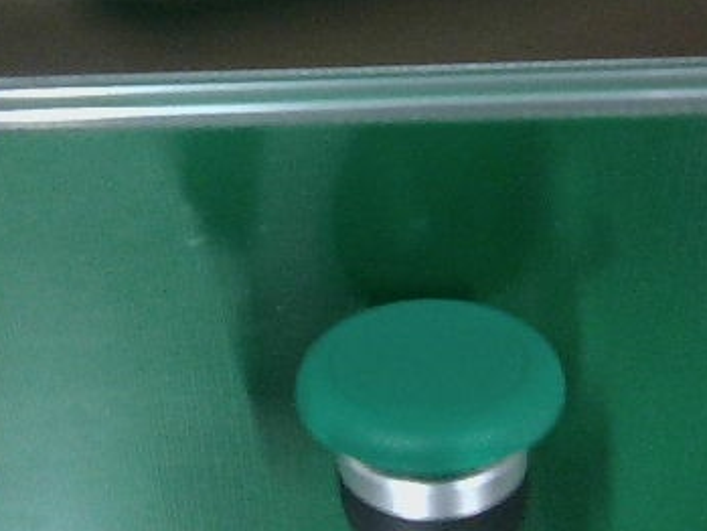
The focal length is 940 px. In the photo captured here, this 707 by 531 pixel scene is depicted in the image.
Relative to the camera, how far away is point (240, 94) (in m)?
0.15

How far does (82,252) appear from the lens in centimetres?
15.1

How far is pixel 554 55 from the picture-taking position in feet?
0.67

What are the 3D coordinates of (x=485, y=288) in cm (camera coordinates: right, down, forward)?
(2.1, 0.4, 15.1)

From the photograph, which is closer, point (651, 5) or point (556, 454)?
point (556, 454)

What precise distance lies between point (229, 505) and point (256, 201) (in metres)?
0.06

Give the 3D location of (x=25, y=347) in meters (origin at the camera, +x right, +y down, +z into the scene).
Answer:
(-0.055, 0.014, 0.159)

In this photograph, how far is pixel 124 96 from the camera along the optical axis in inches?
5.87

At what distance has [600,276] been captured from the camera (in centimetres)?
14.8

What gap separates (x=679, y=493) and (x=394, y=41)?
0.11 metres

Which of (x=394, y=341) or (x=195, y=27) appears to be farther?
(x=195, y=27)

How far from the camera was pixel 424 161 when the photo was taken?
0.14m

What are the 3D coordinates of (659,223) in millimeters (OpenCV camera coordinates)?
(47, -6, 144)

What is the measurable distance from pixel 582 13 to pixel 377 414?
107 millimetres

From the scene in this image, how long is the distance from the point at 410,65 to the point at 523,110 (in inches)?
2.81

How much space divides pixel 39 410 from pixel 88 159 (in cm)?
4.7

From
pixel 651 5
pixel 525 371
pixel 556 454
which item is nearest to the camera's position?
pixel 525 371

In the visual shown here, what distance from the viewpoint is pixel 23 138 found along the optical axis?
14.4cm

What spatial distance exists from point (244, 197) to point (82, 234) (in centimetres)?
2.7

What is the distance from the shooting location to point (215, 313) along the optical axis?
0.505ft

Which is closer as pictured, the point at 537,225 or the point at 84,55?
the point at 537,225

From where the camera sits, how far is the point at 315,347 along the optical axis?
0.15 metres

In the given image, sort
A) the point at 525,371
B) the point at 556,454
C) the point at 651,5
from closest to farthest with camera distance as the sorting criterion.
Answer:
1. the point at 525,371
2. the point at 556,454
3. the point at 651,5
